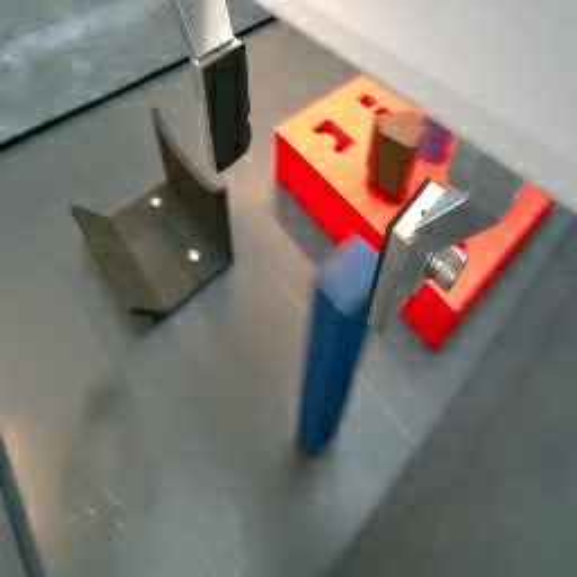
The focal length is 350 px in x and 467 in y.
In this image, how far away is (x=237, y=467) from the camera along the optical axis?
26.8 centimetres

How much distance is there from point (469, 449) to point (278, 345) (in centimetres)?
15.9

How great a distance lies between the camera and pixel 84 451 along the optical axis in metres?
0.270

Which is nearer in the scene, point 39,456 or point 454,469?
point 454,469

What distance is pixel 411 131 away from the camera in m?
0.295

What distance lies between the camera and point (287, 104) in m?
0.486

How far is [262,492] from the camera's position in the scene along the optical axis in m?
0.260

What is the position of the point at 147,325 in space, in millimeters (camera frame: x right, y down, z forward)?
(-123, 26, 322)

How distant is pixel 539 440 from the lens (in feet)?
0.716

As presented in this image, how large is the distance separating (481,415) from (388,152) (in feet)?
0.570

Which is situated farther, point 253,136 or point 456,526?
point 253,136

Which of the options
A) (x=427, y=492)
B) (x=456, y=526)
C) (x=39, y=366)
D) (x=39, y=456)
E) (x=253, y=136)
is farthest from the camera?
(x=253, y=136)

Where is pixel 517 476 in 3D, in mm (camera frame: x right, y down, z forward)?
(141, 85, 209)

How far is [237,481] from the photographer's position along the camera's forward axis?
0.263 m

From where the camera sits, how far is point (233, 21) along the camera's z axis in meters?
0.560

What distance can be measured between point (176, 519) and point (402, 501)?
0.159 m

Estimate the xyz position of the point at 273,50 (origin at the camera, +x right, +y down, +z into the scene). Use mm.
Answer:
(-13, -282, 552)

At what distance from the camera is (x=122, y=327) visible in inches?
12.61

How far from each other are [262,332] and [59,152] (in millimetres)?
321

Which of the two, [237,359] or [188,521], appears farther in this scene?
[237,359]

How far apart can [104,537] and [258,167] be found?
31.6 cm

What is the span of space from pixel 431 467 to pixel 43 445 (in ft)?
0.961

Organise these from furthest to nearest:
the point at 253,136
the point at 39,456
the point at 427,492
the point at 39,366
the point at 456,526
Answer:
1. the point at 253,136
2. the point at 39,366
3. the point at 39,456
4. the point at 427,492
5. the point at 456,526
